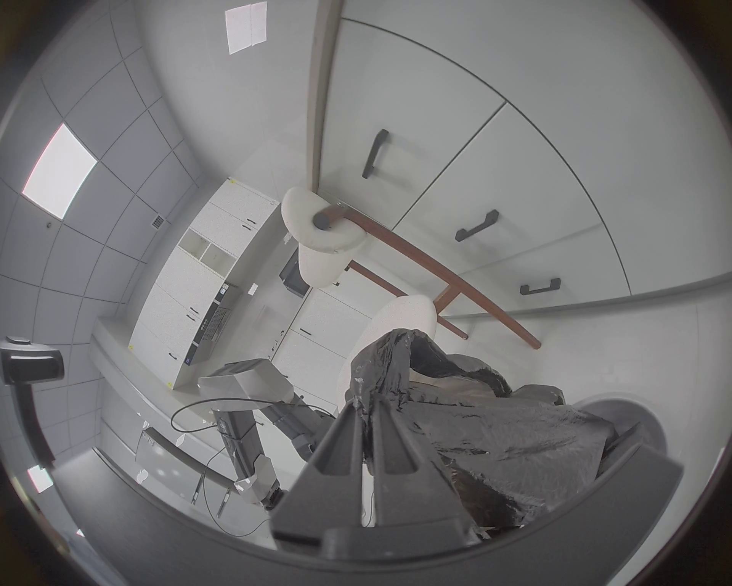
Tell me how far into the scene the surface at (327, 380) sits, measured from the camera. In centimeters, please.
about 149 cm
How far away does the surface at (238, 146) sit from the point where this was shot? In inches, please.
about 46 in
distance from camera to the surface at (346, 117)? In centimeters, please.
about 25 cm
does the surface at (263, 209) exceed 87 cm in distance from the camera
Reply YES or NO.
YES
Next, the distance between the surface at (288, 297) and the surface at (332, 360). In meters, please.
about 0.91 m
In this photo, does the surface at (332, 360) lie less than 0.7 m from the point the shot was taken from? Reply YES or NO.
NO
